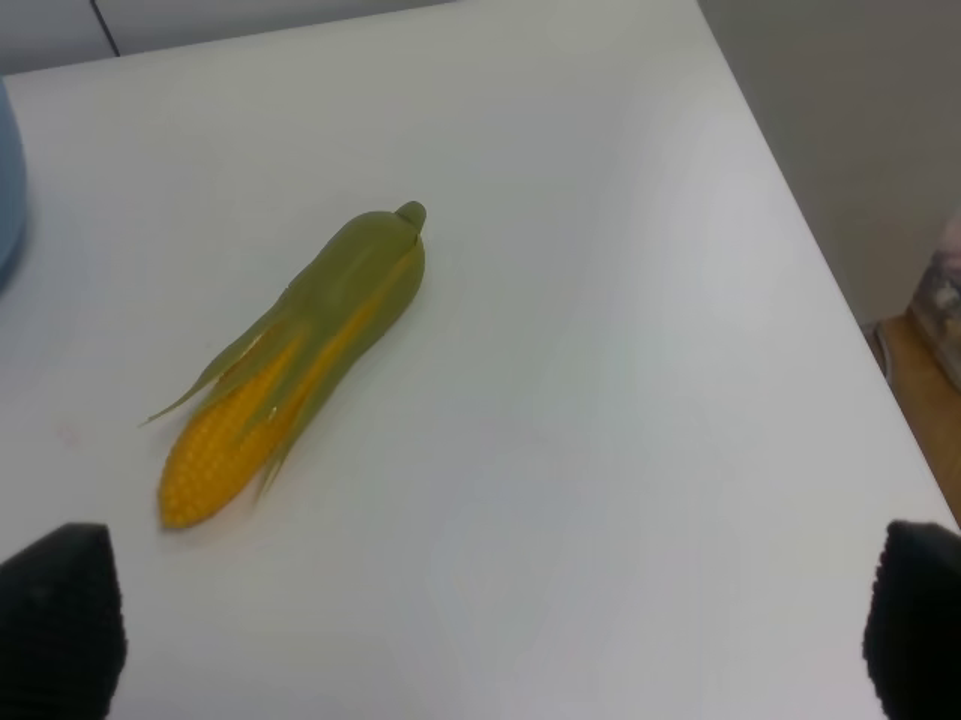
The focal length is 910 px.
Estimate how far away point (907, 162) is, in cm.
101.7
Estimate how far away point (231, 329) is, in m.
0.473
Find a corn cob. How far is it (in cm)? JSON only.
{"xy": [293, 365], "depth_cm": 40.6}
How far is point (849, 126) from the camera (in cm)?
95.0
